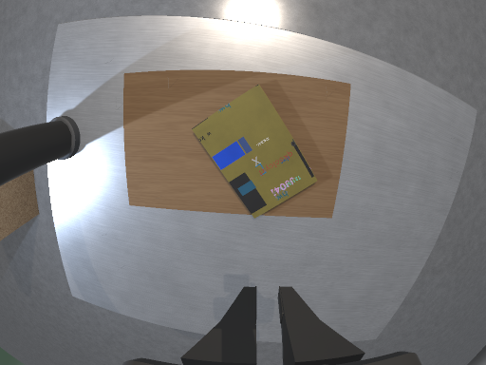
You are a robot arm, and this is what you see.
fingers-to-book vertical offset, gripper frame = 1.9 cm up
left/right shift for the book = 0.4 cm left
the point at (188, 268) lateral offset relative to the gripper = 14.3 cm left
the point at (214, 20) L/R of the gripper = Left
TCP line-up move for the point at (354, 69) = 16.9 cm right, 16.8 cm up
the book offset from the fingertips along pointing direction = 28.6 cm
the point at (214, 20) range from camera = 34.3 cm
